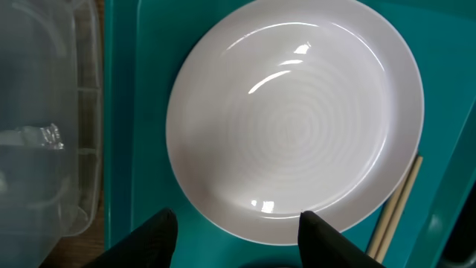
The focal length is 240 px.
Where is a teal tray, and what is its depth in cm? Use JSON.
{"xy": [156, 28], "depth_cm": 16.4}
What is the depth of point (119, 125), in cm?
17.2
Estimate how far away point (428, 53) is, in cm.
18.4
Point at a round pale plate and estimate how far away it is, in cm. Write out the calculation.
Location: (294, 116)
Endpoints: (166, 122), (422, 122)
Size in the image = 422 - 166 = 256 px
True size ≈ 18.4 cm
Distance = focal length × true size / size in the image = 240 × 18.4 / 256 = 17.2 cm
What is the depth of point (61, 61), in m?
0.159
